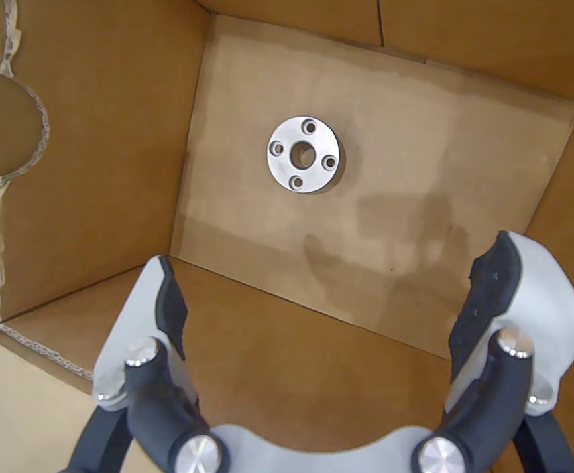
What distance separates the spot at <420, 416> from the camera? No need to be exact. 19 cm
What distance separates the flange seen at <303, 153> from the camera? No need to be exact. 26 cm
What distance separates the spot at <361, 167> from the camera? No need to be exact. 25 cm
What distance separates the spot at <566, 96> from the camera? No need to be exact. 18 cm
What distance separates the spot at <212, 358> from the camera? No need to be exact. 21 cm
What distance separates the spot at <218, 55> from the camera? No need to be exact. 28 cm
